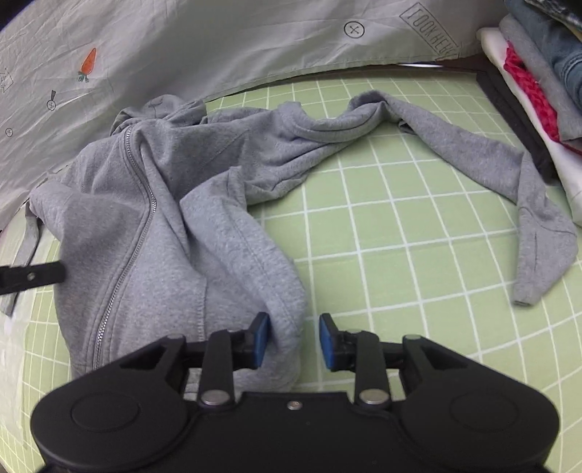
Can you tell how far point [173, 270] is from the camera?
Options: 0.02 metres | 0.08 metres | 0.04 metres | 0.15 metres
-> 0.15 metres
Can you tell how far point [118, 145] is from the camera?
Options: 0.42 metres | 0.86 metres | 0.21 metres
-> 0.21 metres
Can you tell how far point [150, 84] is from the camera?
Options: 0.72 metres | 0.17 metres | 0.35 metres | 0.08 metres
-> 0.35 metres
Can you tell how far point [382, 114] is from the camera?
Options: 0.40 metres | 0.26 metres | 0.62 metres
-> 0.26 metres
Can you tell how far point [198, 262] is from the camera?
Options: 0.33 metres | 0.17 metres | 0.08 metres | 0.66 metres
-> 0.17 metres
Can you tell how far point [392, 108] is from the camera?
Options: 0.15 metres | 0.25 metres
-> 0.25 metres
